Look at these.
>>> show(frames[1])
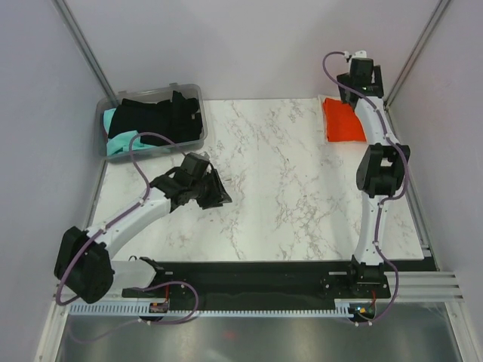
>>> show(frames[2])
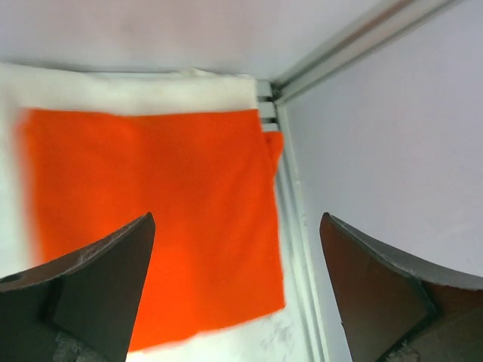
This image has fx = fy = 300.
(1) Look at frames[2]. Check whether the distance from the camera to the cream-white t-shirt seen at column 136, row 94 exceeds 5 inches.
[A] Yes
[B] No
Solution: A
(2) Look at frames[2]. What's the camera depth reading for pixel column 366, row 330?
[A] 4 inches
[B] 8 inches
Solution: A
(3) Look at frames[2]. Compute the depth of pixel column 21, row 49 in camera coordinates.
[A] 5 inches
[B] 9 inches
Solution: B
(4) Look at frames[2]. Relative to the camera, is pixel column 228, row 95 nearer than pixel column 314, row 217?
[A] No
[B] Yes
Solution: B
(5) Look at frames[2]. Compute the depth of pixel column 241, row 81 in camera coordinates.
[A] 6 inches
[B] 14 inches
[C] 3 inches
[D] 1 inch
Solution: B
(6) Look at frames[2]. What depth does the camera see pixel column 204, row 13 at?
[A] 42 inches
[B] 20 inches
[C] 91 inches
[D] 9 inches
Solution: D
